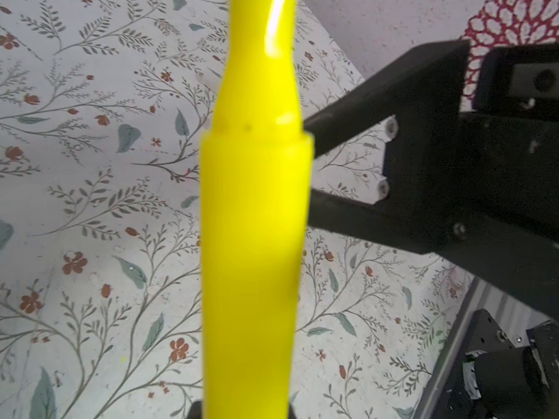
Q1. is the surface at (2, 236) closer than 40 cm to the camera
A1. Yes

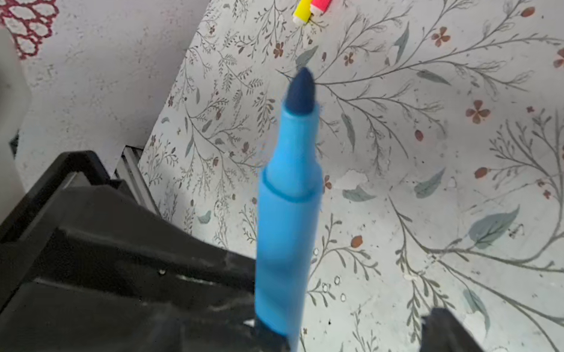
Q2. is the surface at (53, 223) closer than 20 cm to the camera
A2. Yes

